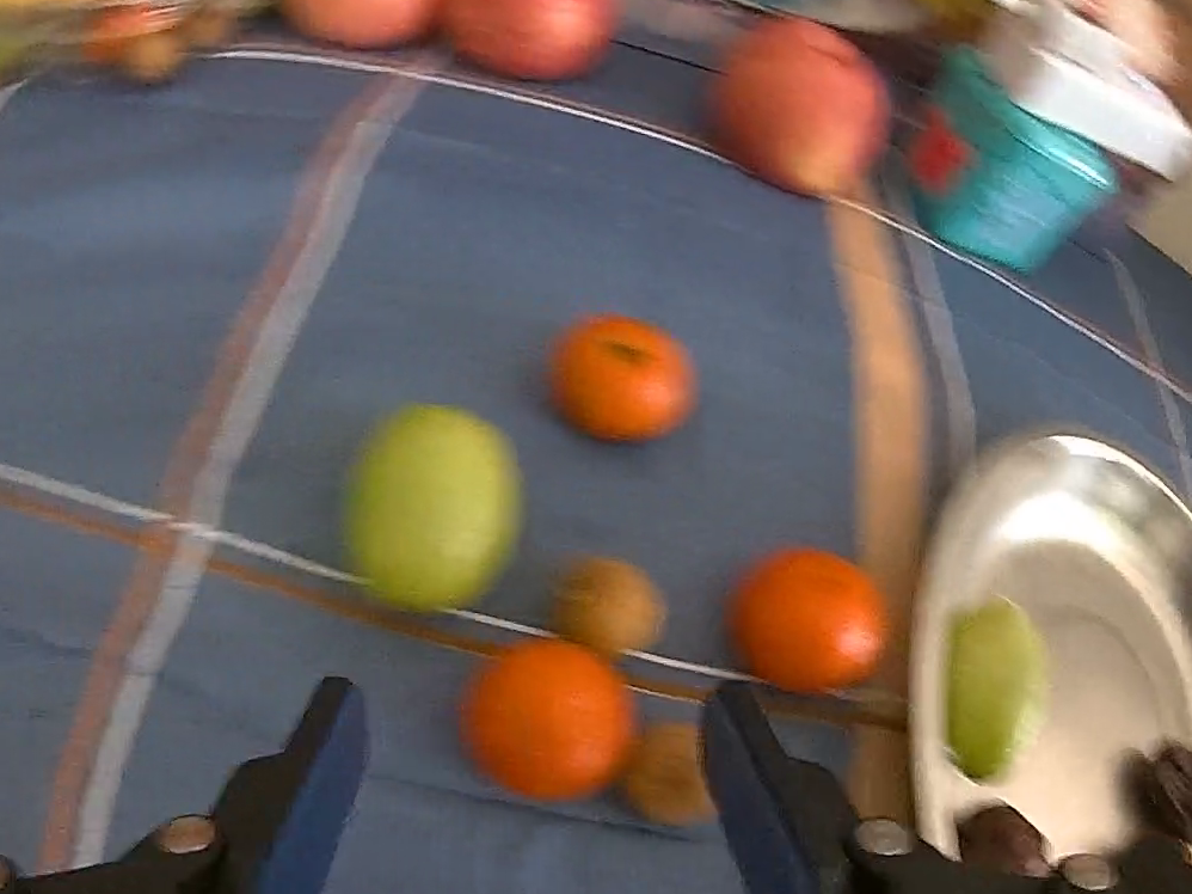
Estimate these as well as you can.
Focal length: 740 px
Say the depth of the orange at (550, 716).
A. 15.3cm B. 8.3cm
A. 15.3cm
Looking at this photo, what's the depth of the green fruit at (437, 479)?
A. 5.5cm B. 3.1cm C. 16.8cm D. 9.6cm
C. 16.8cm
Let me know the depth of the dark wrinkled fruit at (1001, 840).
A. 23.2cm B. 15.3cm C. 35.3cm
B. 15.3cm
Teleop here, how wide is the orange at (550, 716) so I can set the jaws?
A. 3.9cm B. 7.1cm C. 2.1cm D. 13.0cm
A. 3.9cm
